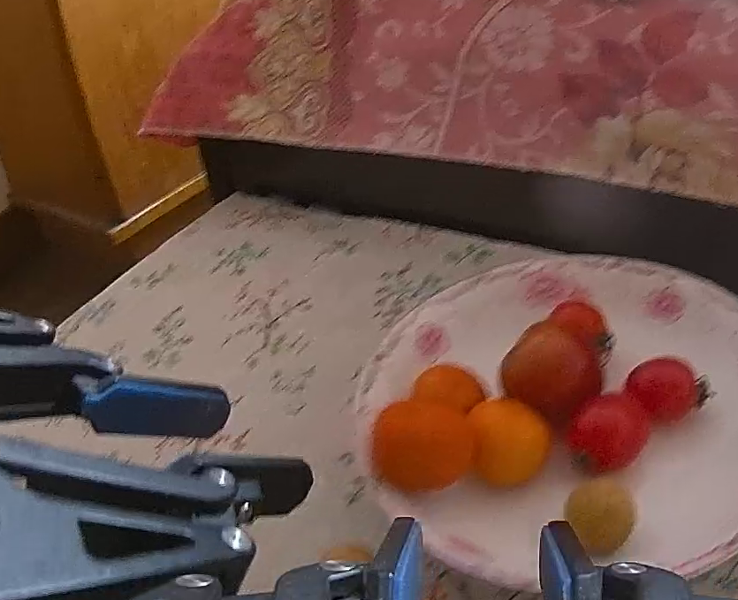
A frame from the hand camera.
Query: How far from the camera would you say the tan longan at 600,515 is?
A: 20.5 cm
B: 10.3 cm
Result: A
Query: Measured from the camera, is the large dark-red tomato at 550,360 farther than the wooden cabinet at 120,7?
A: Yes
B: No
Result: B
Query: Depth of the point at 394,115 from the viewer?
A: 40.7 cm
B: 24.2 cm
C: 68.3 cm
Result: A
Query: How much is the distance from the large dark-red tomato at 550,360 to the tan longan at 600,515?
A: 4.1 cm
B: 2.5 cm
C: 6.7 cm
Result: C
Query: Please report the distance between the lens and the point at 288,566.
A: 24.5 cm
B: 13.5 cm
Result: A
